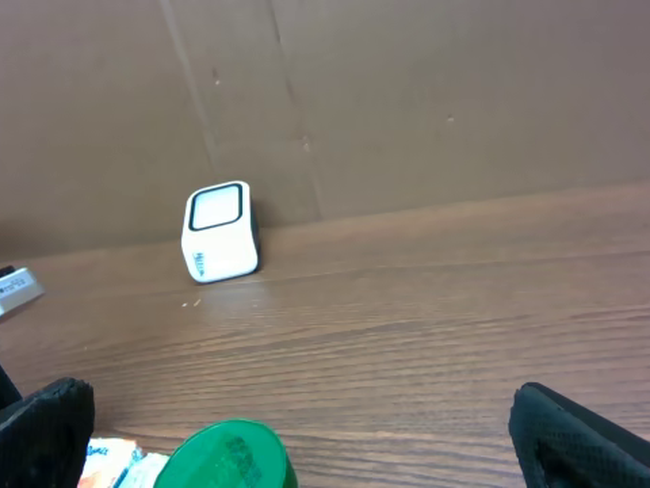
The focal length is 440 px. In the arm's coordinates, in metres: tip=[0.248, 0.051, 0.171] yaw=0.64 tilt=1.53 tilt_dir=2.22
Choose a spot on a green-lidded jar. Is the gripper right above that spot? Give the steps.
Green-lidded jar: at (225, 460)
Going straight down, the gripper lands: below the image
Gap right in the image ≈ -0.059 m
Gap up in the image ≈ 0.064 m
Image right, in the arm's axes = (cos(yaw), sin(yaw)) = (cos(0.64), sin(0.64)) = (0.802, 0.597)
Image up, in the arm's axes = (-sin(yaw), cos(yaw)) = (-0.597, 0.802)
Move = gap right × image right + gap up × image up = -0.059 × (0.802, 0.597) + 0.064 × (-0.597, 0.802) = (-0.086, 0.016) m
New position = tip + move = (0.248, 0.051) + (-0.086, 0.016) = (0.162, 0.067) m
Distance to move = √((-0.086)² + 0.016²) = 0.087 m
Lined up (within 0.02 m)? 0.087 ≥ 0.02, so no
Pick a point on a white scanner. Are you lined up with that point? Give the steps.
White scanner: at (218, 232)
Going straight down, the gripper lands: below the image
Gap right in the image ≈ -0.137 m
Gap up in the image ≈ 0.409 m
Image right, in the arm's axes = (cos(yaw), sin(yaw)) = (cos(0.64), sin(0.64)) = (0.802, 0.597)
Image up, in the arm's axes = (-sin(yaw), cos(yaw)) = (-0.597, 0.802)
Move = gap right × image right + gap up × image up = -0.137 × (0.802, 0.597) + 0.409 × (-0.597, 0.802) = (-0.354, 0.246) m
New position = tip + move = (0.248, 0.051) + (-0.354, 0.246) = (-0.106, 0.297) m
Distance to move = √((-0.354)² + 0.246²) = 0.431 m
Lined up (within 0.02 m)? 0.431 ≥ 0.02, so no
